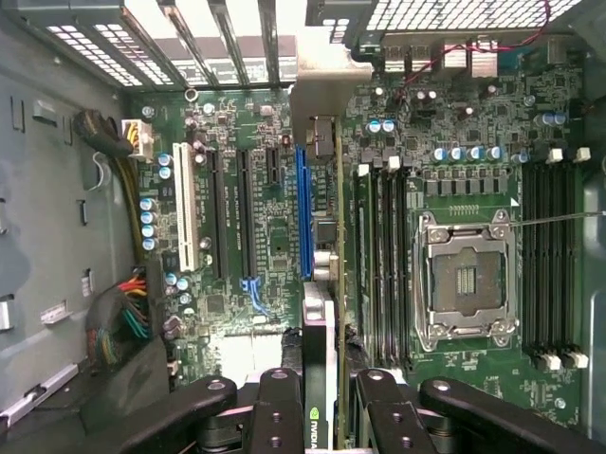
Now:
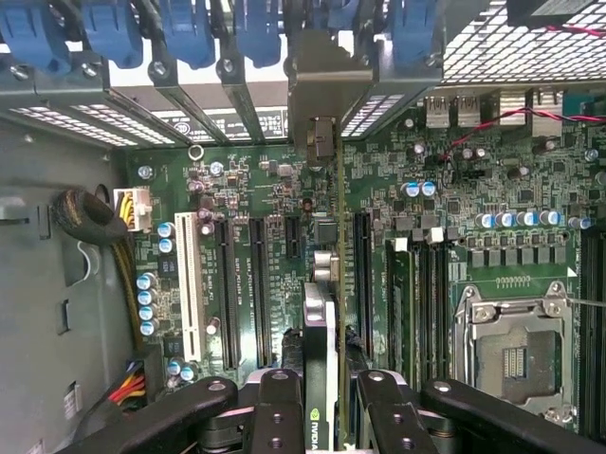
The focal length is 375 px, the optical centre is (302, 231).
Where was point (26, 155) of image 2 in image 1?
[55, 73]
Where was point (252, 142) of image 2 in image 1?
[239, 86]
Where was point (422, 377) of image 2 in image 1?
[385, 291]
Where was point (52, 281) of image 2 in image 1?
[73, 180]
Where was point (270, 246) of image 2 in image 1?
[254, 176]
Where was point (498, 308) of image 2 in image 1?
[450, 231]
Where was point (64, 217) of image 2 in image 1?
[83, 127]
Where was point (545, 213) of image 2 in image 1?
[490, 150]
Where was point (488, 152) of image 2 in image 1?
[441, 96]
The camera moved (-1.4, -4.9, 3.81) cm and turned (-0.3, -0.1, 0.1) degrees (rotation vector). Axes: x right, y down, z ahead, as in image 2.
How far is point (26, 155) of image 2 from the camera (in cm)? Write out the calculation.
Match in image 1: (55, 73)
Lens distortion: small
Without the rotation = (55, 73) rotated by (0.3, 0.1, -0.1) degrees = (55, 71)
Shift in y = 71 - 155 = -84 px
Pixels from centre = 71 - 231 = -160 px
Depth = (focal length * move down - pixels from centre * move ahead) / shift = (375 * (-4.9) - (-160) * 3.81) / (-84) = (-1837.5 - (-609.6)) / (-84) = -1227.9 / (-84) = 14.6 cm
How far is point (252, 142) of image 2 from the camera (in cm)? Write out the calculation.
Match in image 1: (239, 86)
Lens distortion: small
Without the rotation = (239, 86) rotated by (0.3, 0.1, -0.1) degrees = (239, 84)
Shift in y = 84 - 142 = -58 px
Pixels from centre = 84 - 231 = -147 px
Depth = (focal length * move down - pixels from centre * move ahead) / shift = (375 * (-4.9) - (-147) * 3.81) / (-58) = (-1837.5 - (-560.07)) / (-58) = -1277.43 / (-58) = 22.0 cm
